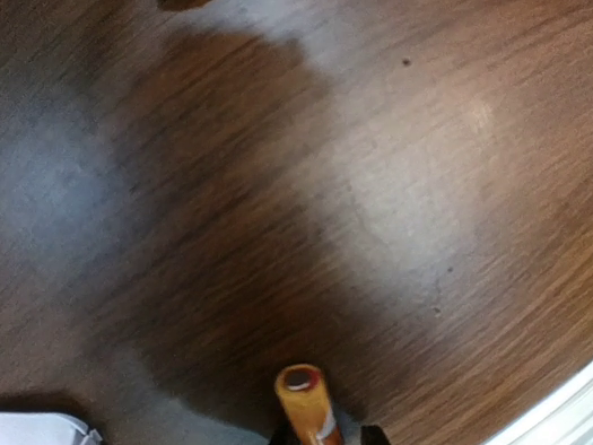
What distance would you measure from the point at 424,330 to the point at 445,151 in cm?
4.2

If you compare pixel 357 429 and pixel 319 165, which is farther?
pixel 357 429

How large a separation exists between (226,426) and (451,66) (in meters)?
0.096

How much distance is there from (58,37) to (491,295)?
0.106 meters

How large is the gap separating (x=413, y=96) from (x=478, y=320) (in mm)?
57

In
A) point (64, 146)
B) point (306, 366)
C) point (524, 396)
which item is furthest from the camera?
point (524, 396)

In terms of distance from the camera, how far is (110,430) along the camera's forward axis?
8.3cm

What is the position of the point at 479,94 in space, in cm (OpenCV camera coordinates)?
(3.5, -2.5, 6.5)

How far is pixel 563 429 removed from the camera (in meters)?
0.116

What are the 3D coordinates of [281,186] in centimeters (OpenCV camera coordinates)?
(-0.3, -0.6, 6.7)

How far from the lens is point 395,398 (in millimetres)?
90

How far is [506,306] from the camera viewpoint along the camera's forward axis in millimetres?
85

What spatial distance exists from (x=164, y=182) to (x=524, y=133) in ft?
0.237

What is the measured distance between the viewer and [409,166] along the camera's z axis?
2.70 inches

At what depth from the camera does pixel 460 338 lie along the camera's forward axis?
8.6cm

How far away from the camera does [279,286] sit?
0.074m

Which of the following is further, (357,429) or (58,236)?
(357,429)

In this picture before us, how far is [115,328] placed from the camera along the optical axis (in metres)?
0.072

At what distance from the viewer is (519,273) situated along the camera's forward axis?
0.268ft

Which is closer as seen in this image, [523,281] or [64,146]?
[64,146]

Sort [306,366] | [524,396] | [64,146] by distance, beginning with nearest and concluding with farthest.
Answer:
[64,146]
[306,366]
[524,396]

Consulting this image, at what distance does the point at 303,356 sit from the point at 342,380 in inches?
0.51

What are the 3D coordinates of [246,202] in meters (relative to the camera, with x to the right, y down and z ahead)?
(-0.009, -0.004, 0.067)
